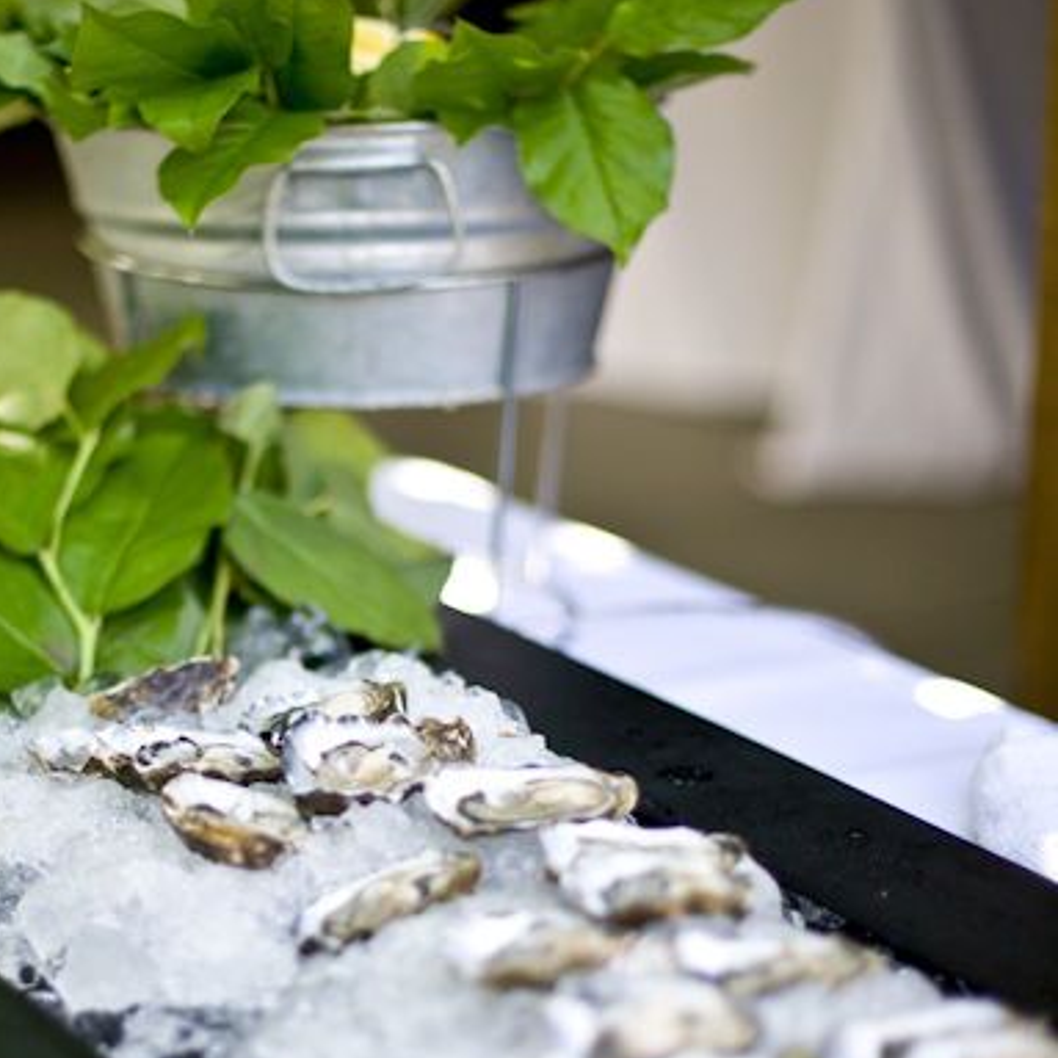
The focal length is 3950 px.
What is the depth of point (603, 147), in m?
1.62
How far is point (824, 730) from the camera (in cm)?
173.2
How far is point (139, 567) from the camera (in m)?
1.60
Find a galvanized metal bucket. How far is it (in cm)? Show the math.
Location: (352, 266)
Edges: (81, 233), (600, 299)
Apparent size = √((600 − 81)² + (299 − 233)²) = 523 px
Real size ≈ 22.5 cm
Depth = focal length × real size / apparent size = 3950 × 22.5 / 523 = 169.9 cm
